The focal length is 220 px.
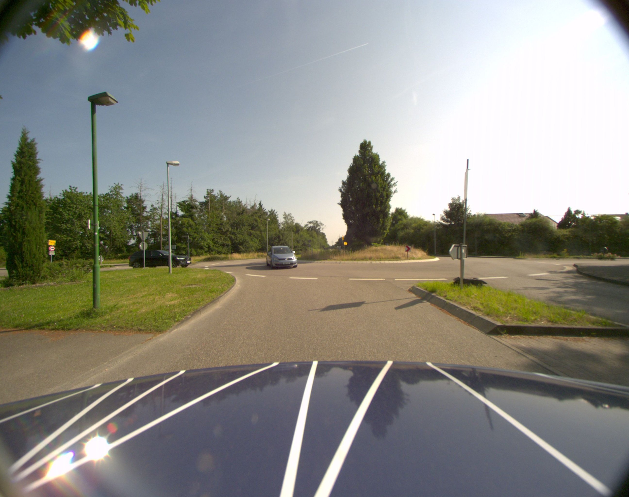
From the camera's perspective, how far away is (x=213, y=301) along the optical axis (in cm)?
643

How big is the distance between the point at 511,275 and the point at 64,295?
19.6 meters

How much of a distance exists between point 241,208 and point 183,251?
19.9 m

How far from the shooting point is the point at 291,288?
876 cm

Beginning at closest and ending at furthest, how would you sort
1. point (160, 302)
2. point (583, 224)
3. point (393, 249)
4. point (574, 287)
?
point (160, 302) → point (574, 287) → point (393, 249) → point (583, 224)

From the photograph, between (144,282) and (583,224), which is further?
(583,224)

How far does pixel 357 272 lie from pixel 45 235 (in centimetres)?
1521

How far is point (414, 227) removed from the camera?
128ft

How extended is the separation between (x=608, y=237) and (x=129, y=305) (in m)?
53.2

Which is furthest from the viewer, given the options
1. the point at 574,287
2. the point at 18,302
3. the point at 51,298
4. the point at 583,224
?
the point at 583,224

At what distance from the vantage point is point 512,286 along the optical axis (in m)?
8.70

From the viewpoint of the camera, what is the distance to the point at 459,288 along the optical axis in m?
6.70

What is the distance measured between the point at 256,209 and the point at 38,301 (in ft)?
213

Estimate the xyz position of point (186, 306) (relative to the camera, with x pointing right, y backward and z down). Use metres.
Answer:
(-3.40, -5.81, 1.46)

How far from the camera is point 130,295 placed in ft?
24.0

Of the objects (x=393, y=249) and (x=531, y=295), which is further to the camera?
(x=393, y=249)

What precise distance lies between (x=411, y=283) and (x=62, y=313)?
11.1 m

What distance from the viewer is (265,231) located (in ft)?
188

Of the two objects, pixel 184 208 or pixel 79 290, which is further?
pixel 184 208

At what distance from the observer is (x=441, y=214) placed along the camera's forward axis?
3759cm

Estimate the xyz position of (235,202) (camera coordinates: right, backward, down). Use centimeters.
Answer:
(-2487, -6895, -1515)

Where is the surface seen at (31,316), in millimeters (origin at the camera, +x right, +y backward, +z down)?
(-7123, -5531, 1626)

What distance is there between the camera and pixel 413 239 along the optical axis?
39.3 m
